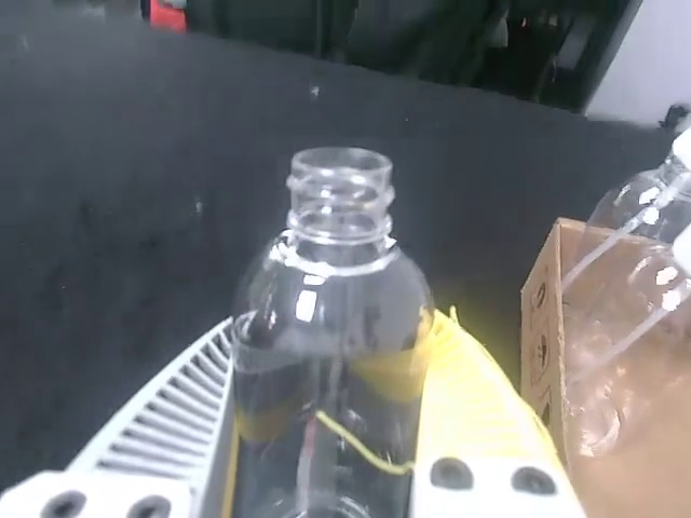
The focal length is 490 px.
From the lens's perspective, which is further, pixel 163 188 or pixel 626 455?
pixel 163 188

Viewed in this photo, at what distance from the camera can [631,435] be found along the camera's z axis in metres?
0.217

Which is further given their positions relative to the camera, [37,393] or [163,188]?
[163,188]

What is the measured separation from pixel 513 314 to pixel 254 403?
19.4 cm

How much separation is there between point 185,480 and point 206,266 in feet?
0.644

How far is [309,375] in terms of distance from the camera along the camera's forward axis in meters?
0.092

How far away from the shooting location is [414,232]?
0.970 ft

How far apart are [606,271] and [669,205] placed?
0.040 meters

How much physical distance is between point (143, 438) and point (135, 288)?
18.3cm

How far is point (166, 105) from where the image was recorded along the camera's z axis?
15.10 inches

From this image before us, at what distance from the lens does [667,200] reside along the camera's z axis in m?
0.168

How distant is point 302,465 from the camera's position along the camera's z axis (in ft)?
0.314

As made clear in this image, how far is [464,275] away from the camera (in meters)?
0.274

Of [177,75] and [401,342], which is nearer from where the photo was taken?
[401,342]

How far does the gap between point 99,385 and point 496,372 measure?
0.181 metres

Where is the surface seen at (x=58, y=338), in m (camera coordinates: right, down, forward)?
(-0.129, 0.040, 0.232)

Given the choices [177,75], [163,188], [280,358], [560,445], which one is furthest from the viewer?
[177,75]

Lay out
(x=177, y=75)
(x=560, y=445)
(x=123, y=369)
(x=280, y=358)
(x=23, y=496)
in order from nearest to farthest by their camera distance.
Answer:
(x=23, y=496), (x=280, y=358), (x=560, y=445), (x=123, y=369), (x=177, y=75)

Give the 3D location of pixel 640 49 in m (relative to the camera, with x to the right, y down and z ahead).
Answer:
(0.904, -0.596, 1.439)

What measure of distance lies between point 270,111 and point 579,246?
0.256 m

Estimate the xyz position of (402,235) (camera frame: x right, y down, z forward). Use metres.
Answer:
(0.042, -0.010, 0.293)

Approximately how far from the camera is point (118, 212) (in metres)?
0.297

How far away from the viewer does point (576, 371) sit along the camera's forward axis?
0.220 metres
